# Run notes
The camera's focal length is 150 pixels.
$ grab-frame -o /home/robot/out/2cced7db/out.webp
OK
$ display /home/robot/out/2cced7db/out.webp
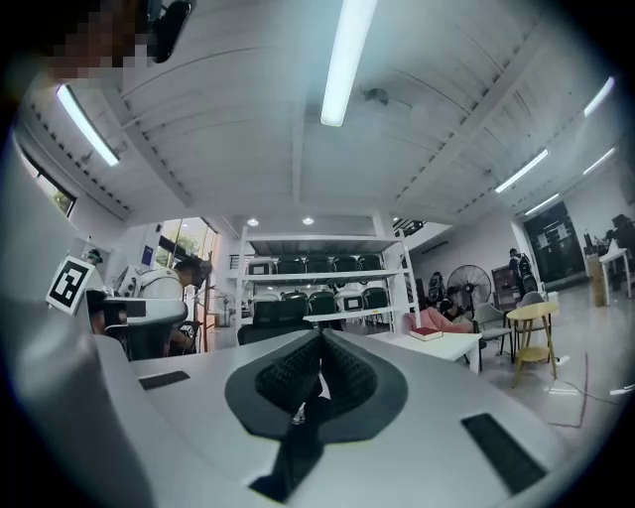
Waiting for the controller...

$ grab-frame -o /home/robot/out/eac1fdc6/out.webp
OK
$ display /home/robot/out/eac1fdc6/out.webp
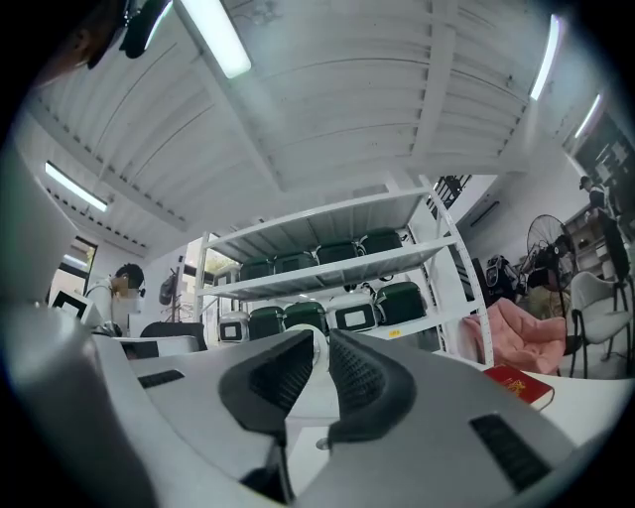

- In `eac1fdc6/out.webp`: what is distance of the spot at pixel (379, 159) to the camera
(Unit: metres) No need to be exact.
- about 2.0 m
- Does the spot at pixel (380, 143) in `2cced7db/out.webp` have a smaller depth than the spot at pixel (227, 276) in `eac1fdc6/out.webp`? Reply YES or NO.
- NO
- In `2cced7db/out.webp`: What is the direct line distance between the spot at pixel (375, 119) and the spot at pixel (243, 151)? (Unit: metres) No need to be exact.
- about 1.8 m
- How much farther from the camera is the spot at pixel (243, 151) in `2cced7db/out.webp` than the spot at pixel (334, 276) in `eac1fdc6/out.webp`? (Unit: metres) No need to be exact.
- 0.5 m
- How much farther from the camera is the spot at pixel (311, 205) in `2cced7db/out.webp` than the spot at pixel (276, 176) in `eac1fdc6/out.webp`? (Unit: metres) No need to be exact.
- 0.8 m
